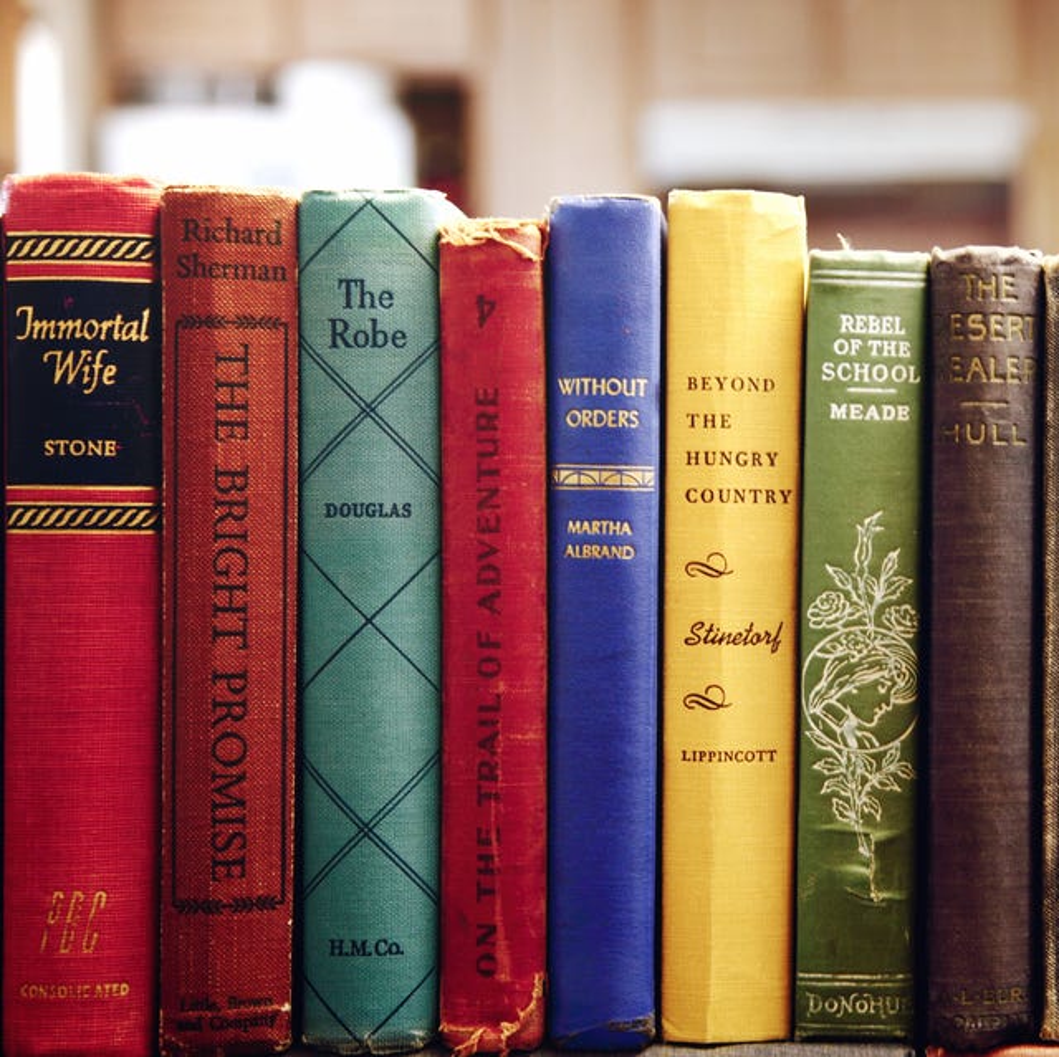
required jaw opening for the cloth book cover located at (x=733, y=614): 3.1 centimeters.
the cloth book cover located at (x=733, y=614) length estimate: 20.6 centimeters.
